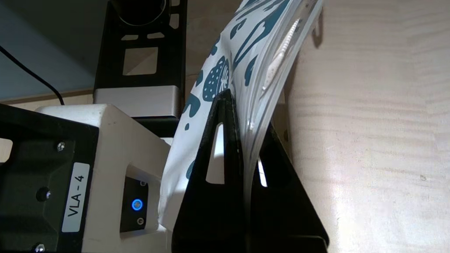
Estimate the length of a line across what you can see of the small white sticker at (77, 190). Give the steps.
Physical size ≈ 4.0 cm
Edges: (70, 232), (82, 163)
Size in pixels = sqrt((82 - 70)^2 + (232 - 163)^2) = 70 px
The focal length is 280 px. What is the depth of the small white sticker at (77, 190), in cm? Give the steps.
Depth = focal length * physical size / size in pixels = 280 * 4.0 / 70 = 16.0 cm
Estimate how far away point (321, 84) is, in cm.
31.3
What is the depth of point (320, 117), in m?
0.301
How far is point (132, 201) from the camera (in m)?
0.416
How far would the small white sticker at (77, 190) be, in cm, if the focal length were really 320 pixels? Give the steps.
Depth = focal length * physical size / size in pixels = 320 * 4.0 / 70 = 18.3 cm
